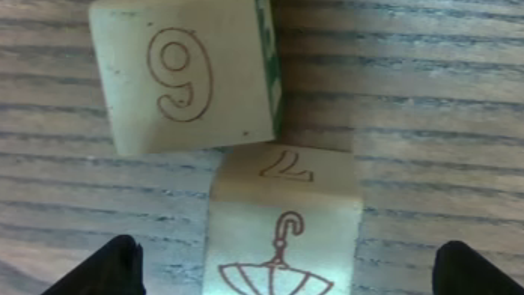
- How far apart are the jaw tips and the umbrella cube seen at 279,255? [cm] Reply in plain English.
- The Euclidean distance from the gripper fingertips to the umbrella cube seen at 279,255 is 0.5 cm.
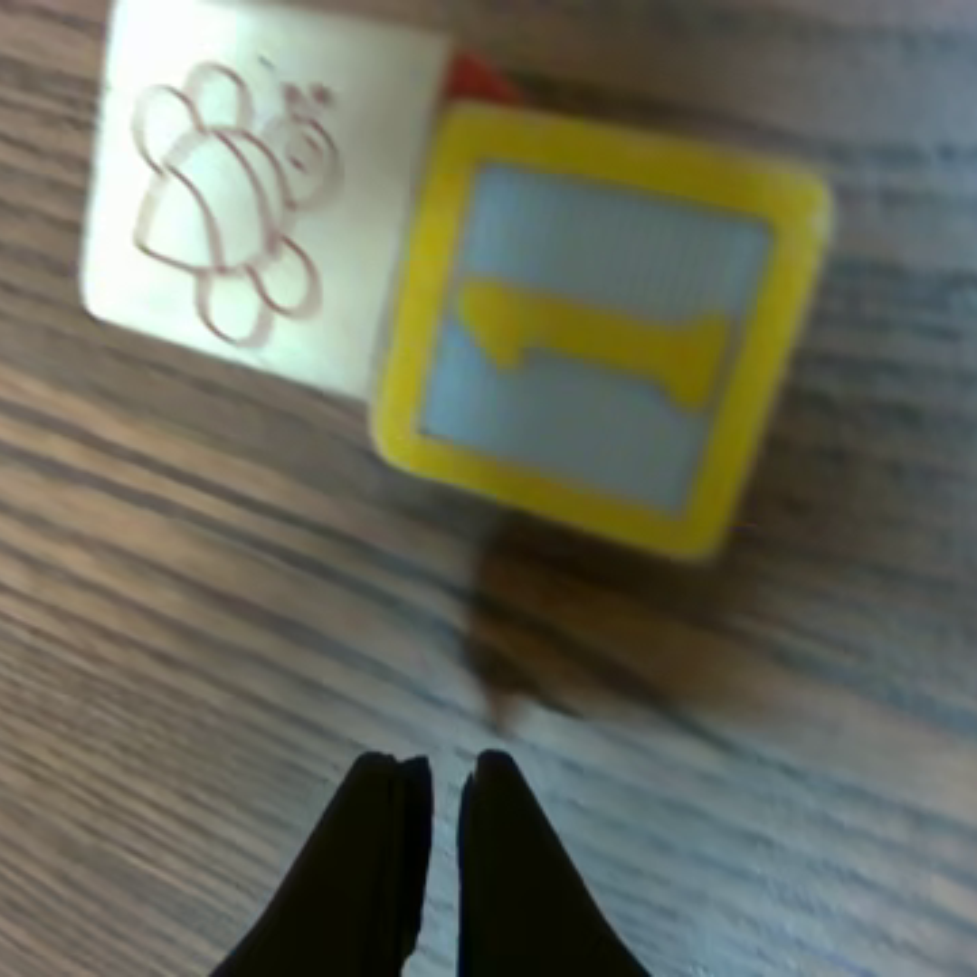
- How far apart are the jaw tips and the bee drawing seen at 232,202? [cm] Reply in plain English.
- The Euclidean distance from the gripper fingertips to the bee drawing seen at 232,202 is 6.3 cm.
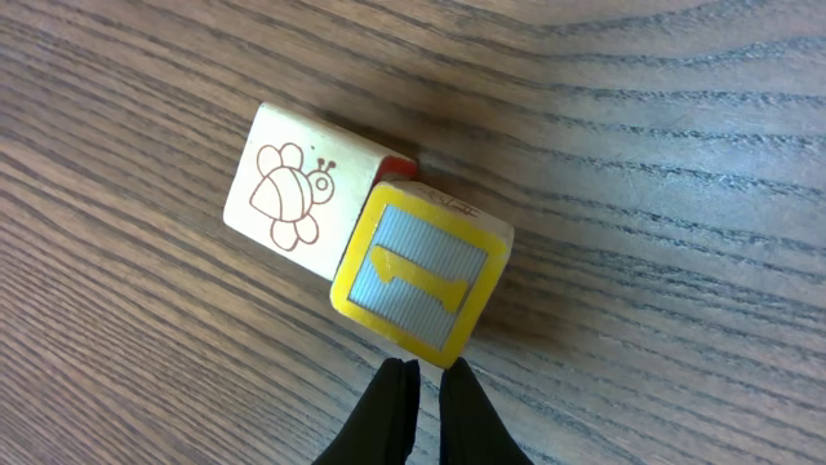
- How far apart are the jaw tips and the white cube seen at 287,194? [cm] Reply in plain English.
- The Euclidean distance from the gripper fingertips to the white cube seen at 287,194 is 5.0 cm.
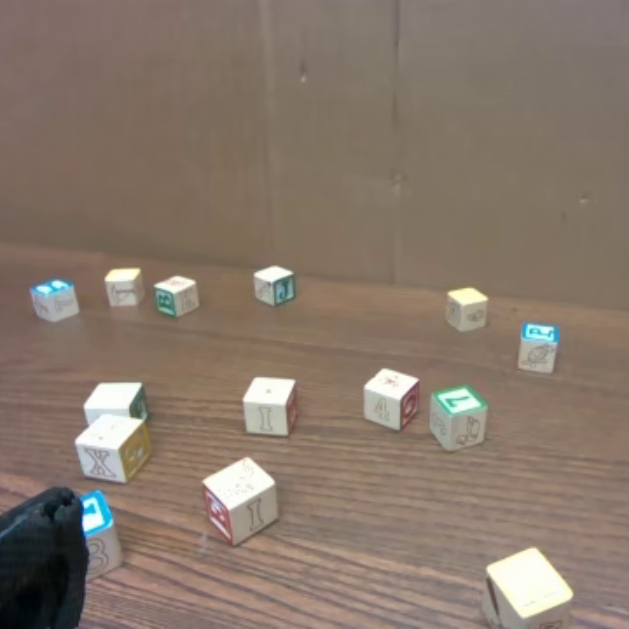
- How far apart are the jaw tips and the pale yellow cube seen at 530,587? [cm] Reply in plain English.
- The Euclidean distance from the gripper fingertips to the pale yellow cube seen at 530,587 is 19.8 cm.
